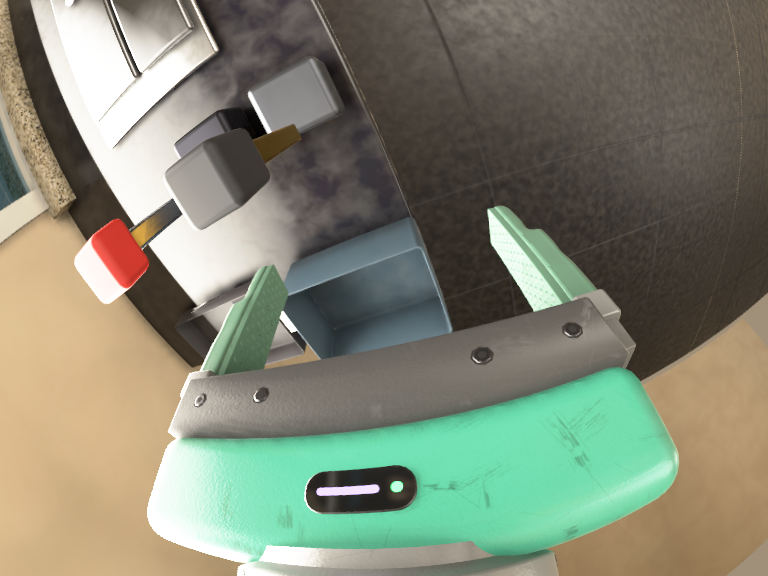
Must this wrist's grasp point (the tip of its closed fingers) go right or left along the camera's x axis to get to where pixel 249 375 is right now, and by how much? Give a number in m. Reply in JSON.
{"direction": "left", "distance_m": 0.033}

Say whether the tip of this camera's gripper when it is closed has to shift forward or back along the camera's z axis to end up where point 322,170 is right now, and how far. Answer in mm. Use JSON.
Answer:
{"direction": "forward", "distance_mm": 297}

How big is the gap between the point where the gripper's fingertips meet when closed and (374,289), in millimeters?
430

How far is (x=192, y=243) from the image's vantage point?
50.9 cm

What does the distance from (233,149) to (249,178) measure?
0.059 feet

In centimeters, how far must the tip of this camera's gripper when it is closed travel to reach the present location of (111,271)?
19.9

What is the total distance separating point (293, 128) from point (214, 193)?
0.577 feet

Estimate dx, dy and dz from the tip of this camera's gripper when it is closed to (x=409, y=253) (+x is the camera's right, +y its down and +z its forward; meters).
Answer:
(0.046, -0.043, 0.386)

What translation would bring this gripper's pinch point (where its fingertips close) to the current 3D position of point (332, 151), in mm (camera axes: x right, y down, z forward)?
(-77, -190, 280)

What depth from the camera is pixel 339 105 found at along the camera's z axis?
33.5cm

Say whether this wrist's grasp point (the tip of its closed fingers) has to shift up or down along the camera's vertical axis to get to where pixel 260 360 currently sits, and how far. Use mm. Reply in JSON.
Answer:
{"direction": "down", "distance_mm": 48}

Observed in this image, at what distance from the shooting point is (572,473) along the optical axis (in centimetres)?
3.4

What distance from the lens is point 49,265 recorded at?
368 mm

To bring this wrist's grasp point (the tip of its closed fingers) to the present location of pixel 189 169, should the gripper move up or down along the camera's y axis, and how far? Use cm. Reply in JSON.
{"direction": "up", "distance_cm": 4.0}

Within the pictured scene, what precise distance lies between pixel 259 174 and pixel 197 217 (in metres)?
0.042

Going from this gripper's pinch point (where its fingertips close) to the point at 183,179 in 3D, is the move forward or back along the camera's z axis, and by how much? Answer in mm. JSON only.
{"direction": "back", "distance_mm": 29}

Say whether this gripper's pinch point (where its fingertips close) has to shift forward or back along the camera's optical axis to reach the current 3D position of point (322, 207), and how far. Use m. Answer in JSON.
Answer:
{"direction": "forward", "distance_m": 0.333}

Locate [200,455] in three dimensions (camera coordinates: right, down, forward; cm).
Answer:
(-4.1, 3.7, 5.3)

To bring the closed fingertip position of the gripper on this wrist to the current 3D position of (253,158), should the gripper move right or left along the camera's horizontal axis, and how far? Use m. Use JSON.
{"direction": "left", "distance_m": 0.072}

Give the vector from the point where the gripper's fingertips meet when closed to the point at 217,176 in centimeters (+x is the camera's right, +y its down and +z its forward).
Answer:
(-7.8, -3.5, -2.8)
